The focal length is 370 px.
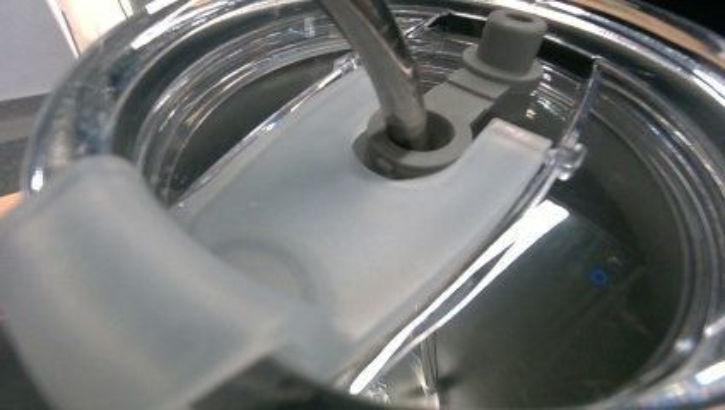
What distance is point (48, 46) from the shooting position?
4.392 ft

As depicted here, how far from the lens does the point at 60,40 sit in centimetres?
134.9

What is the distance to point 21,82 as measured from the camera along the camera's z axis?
4.447 feet

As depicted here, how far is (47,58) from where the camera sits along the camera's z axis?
1.358 metres

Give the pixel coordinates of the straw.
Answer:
(382, 58)

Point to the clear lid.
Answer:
(342, 231)
